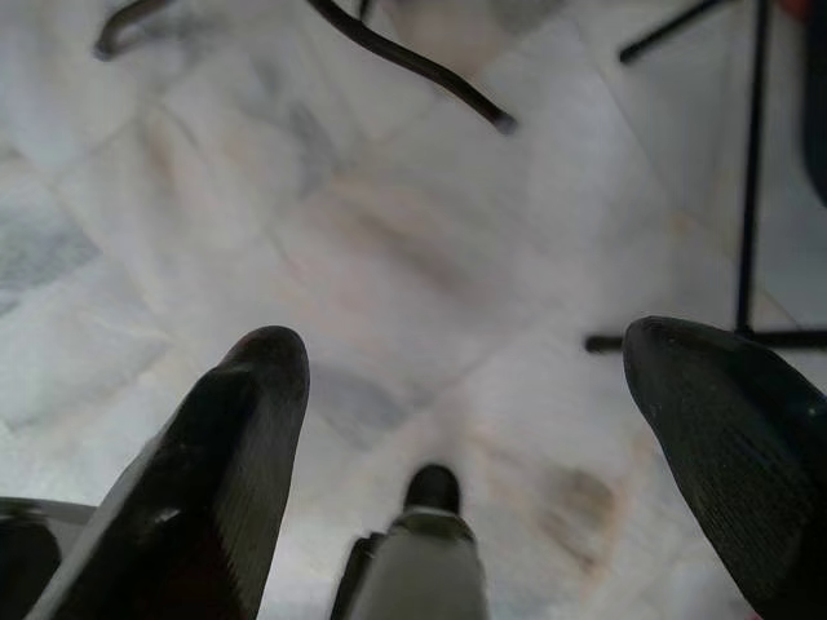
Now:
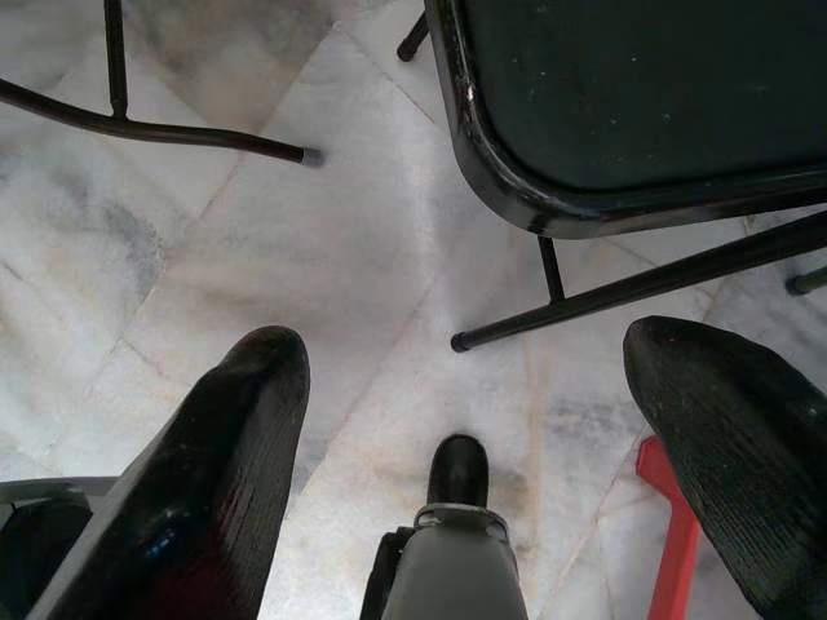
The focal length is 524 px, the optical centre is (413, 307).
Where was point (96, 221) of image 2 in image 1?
[281, 117]
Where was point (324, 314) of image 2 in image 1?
[469, 273]
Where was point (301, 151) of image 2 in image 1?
[498, 113]
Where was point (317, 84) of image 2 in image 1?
[529, 58]
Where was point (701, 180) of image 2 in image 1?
out of view
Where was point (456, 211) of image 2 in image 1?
[627, 219]
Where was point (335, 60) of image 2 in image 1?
[553, 41]
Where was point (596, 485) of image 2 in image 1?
[682, 526]
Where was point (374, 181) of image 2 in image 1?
[555, 165]
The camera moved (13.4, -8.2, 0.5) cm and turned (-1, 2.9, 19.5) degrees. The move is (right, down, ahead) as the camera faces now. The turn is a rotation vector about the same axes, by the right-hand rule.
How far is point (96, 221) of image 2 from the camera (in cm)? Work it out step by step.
Match in image 1: (281, 117)
Lens distortion: small
With the camera's turn undone = (281, 117) rotated by (1, -2.9, -19.5) degrees = (193, 164)
Shift in x = 193 - 96 = 97 px
Pixels from centre = 193 - 413 = -220 px
Depth = (focal length · move right - pixels from centre · move ahead) / shift = (524 · 13.4 - (-220) · 0.5) / 97 = (7021.6 - (-110)) / 97 = 7131.6 / 97 = 73.5 cm
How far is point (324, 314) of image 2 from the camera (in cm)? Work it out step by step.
Match in image 1: (469, 273)
Lens distortion: small
With the camera's turn undone = (469, 273) rotated by (1, -2.9, -19.5) degrees = (427, 252)
Shift in x = 427 - 324 = 103 px
Pixels from centre = 427 - 413 = 14 px
Depth = (focal length · move right - pixels from centre · move ahead) / shift = (524 · 13.4 - 14 · 0.5) / 103 = (7021.6 - 7) / 103 = 7014.6 / 103 = 68.1 cm
